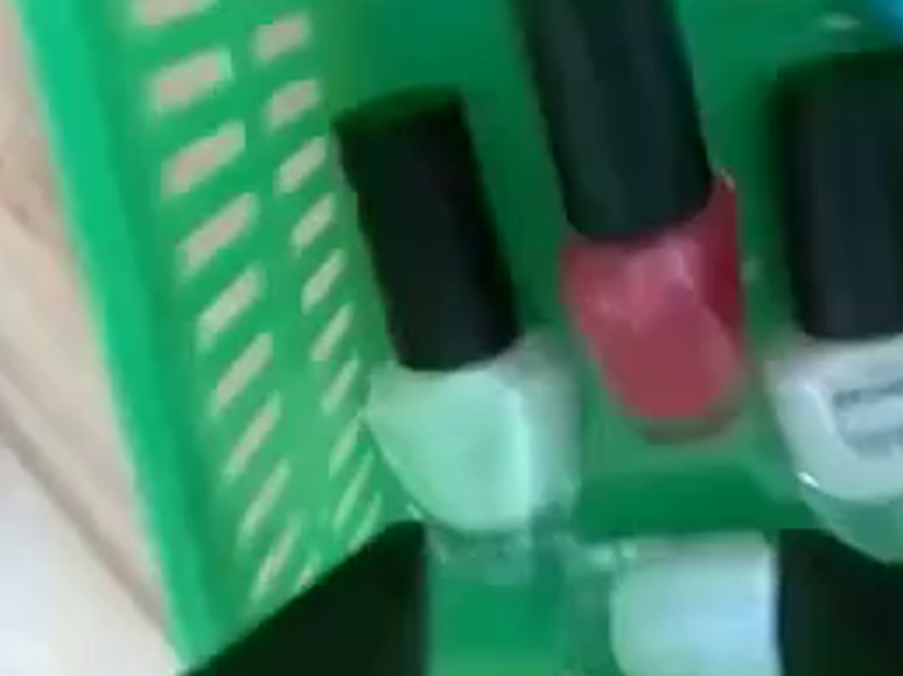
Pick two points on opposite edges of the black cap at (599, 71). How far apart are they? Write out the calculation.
Actual span: about 1.6 cm
Endpoints: (538, 84), (685, 53)
Span in pixels = sqrt((685 - 538)^2 + (84 - 53)^2) = 150 px
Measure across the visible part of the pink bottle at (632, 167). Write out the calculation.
Actual span: about 1.6 cm
Endpoints: (562, 179), (704, 155)
Span in pixels = sqrt((704 - 562)^2 + (179 - 155)^2) = 144 px
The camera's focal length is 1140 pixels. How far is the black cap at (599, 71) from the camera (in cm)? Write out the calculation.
Distance from the camera = focal length * actual span / span in pixels = 1140 * 1.6 / 150 = 12.2 cm
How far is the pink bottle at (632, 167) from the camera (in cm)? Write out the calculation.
Distance from the camera = focal length * actual span / span in pixels = 1140 * 1.6 / 144 = 12.7 cm
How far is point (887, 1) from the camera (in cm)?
12.1
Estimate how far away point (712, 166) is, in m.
0.127
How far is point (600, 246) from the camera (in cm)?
12.7
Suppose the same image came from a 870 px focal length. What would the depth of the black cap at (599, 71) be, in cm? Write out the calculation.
Distance from the camera = focal length * actual span / span in pixels = 870 * 1.6 / 150 = 9.3 cm
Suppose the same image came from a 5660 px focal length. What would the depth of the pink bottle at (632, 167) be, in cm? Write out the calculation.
Distance from the camera = focal length * actual span / span in pixels = 5660 * 1.6 / 144 = 62.9 cm
